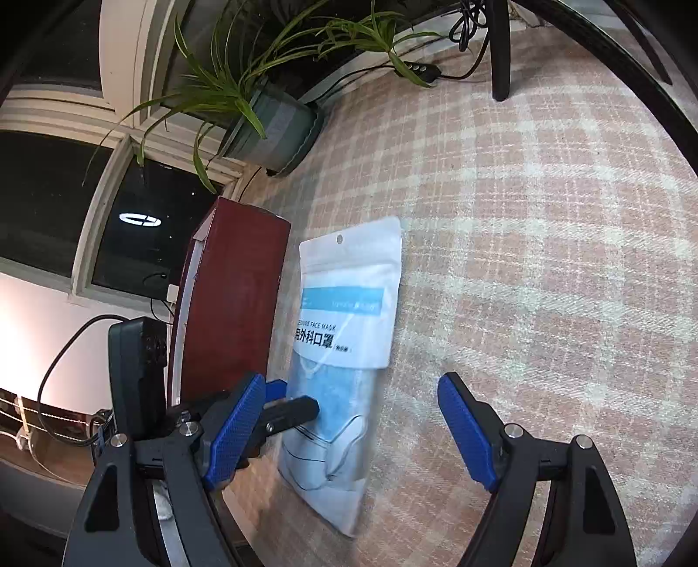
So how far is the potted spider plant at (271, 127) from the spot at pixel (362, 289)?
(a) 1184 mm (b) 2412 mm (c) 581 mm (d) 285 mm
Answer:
(d)
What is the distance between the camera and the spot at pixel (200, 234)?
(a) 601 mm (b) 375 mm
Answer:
(b)
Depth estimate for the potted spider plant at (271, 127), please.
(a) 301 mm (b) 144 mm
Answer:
(a)
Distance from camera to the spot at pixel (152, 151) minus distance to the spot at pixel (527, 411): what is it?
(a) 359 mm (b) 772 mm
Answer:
(a)
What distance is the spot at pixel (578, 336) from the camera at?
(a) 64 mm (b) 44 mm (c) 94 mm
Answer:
(c)
